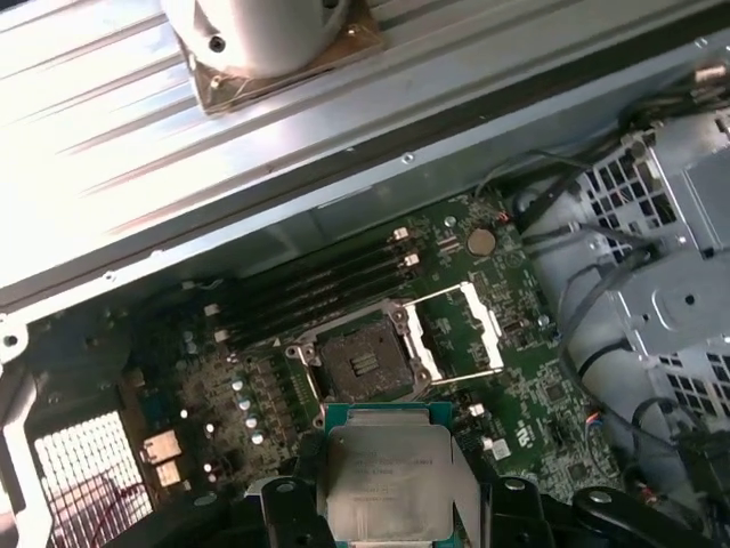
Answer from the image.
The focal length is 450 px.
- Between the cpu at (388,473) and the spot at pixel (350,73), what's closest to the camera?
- The cpu at (388,473).
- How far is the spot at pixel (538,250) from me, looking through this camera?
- Approximately 35 cm.
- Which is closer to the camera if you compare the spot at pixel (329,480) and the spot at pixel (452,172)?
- The spot at pixel (329,480).
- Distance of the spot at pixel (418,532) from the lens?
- Approximately 15 cm.
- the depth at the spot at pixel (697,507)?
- Approximately 31 cm.
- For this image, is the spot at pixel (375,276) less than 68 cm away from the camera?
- Yes.
